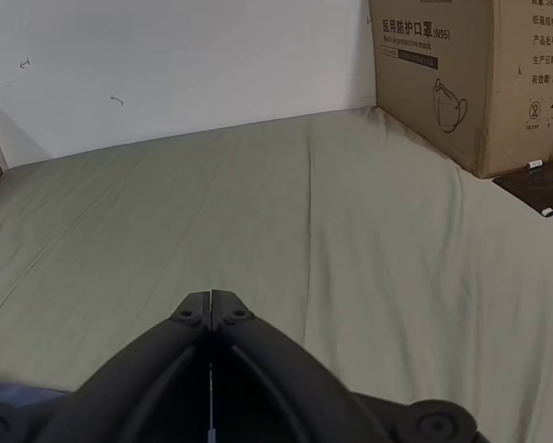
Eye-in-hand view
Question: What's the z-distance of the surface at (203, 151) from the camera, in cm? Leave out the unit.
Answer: 90.2

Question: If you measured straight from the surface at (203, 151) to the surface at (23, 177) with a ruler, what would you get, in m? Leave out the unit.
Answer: 0.691

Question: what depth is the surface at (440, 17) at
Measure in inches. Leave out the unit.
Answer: 24.1

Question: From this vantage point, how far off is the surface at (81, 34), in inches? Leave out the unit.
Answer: 32.4

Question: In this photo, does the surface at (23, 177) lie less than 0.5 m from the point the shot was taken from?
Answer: no

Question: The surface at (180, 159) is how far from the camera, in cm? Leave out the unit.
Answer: 86.8

